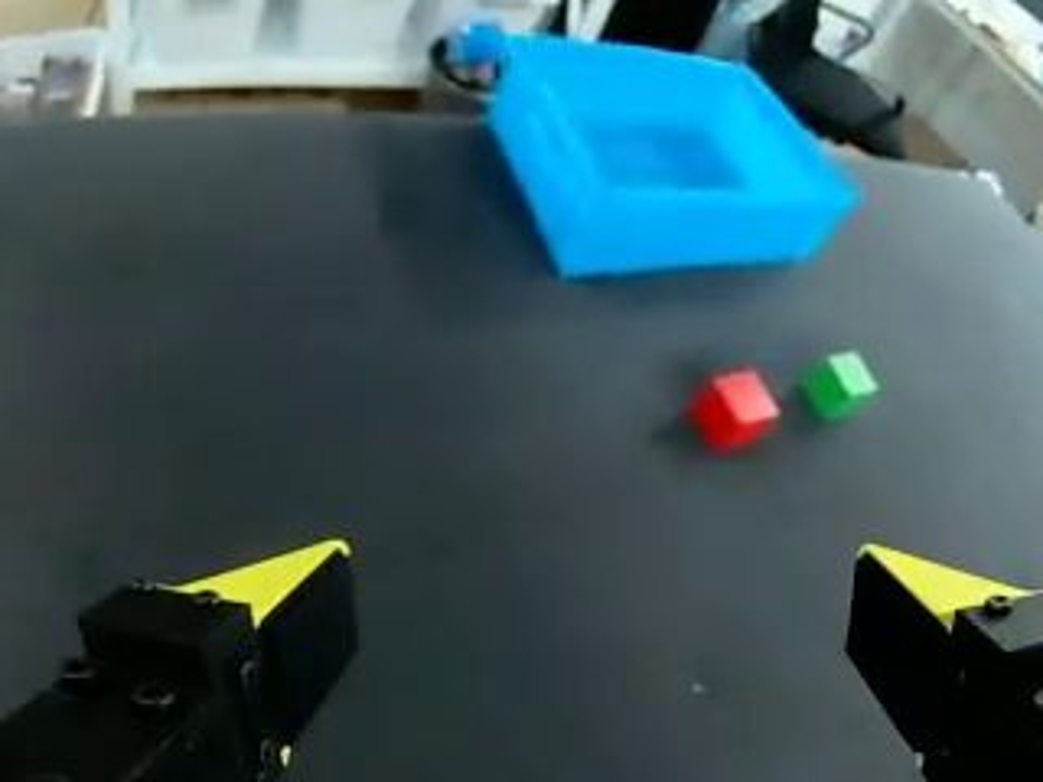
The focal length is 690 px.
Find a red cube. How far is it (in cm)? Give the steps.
Position in the image: (738, 408)
Opposite edges: (698, 427), (771, 391)
Apparent span = sqrt((771 - 698)**2 + (427 - 391)**2) = 81 px
Actual span ~ 4.5 cm
Depth = focal length * actual span / apparent span = 690 * 4.5 / 81 = 38.3 cm
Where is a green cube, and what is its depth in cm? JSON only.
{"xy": [839, 386], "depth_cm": 40.7}
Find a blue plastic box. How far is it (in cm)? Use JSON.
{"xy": [656, 158], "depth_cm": 53.9}
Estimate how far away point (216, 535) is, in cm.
23.9
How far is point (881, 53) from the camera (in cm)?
269.4
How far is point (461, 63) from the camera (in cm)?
144.8
